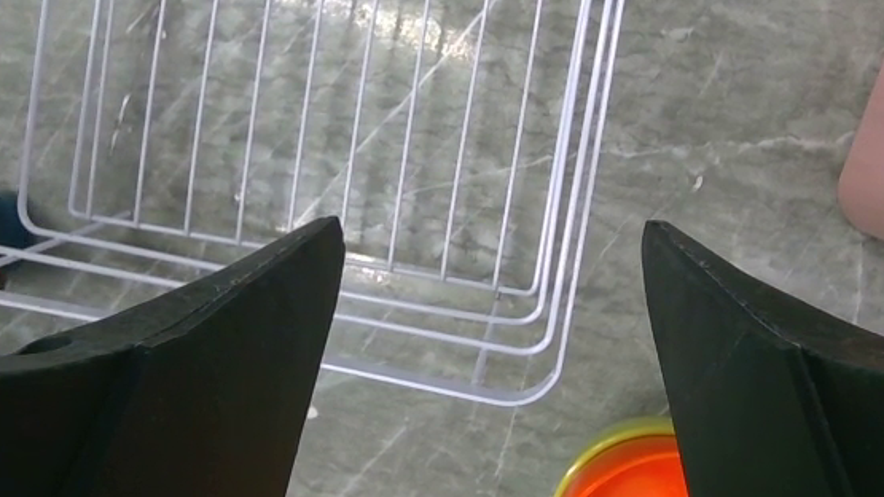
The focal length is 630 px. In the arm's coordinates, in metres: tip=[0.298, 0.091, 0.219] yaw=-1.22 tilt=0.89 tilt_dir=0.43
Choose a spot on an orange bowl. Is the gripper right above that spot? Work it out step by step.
Orange bowl: pixel (623, 489)
Spot straight below the gripper: (543, 191)
Gap right in the image ≈ 0.041 m
Gap up in the image ≈ -0.140 m
Image right, in the arm's axes = (cos(yaw), sin(yaw)) = (cos(-1.22), sin(-1.22)) = (0.344, -0.939)
Image up, in the arm's axes = (-sin(yaw), cos(yaw)) = (0.939, 0.344)
Move = gap right × image right + gap up × image up = 0.041 × (0.344, -0.939) + (-0.140) × (0.939, 0.344) = (-0.117, -0.087) m
Target = tip + move = (0.298, 0.091) + (-0.117, -0.087) = (0.181, 0.004) m
Length of the move = √((-0.117)² + (-0.087)²) = 0.146 m
Lined up (within 0.02 m)? 0.146 ≥ 0.02, so no
